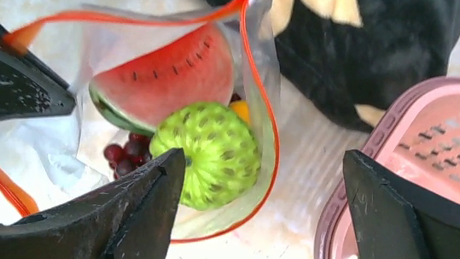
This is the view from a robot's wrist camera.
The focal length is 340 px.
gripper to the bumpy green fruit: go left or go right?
Easy: left.

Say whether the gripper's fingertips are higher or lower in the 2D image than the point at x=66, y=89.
In the 2D image, the gripper's fingertips appear lower than the point at x=66, y=89.

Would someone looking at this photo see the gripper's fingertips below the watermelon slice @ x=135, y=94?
Yes.

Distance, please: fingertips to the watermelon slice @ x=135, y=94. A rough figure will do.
I'd put it at 6 in.

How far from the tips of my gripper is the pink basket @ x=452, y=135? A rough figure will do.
Close to 9 in.

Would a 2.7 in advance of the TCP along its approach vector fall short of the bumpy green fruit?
no

